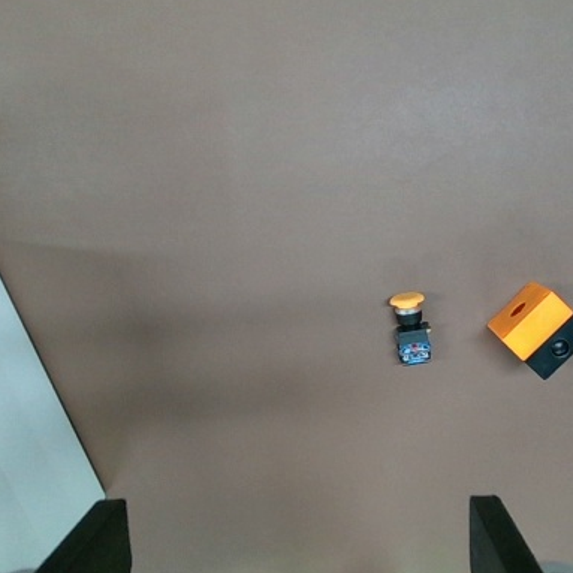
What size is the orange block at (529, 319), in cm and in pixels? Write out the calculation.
True span ≈ 7.0 cm
Edge pixels: (504, 343), (555, 295)
Apparent span = sqrt((555 - 504)^2 + (343 - 295)^2) = 70 px
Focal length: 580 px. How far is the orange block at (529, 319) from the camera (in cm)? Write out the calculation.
Distance from the camera = focal length * true span / apparent span = 580 * 7.0 / 70 = 58.0 cm
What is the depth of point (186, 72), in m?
0.626
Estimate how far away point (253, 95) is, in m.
0.628
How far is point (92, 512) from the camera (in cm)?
14.1
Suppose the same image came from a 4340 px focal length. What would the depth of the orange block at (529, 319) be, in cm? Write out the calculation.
Distance from the camera = focal length * true span / apparent span = 4340 * 7.0 / 70 = 434.0 cm
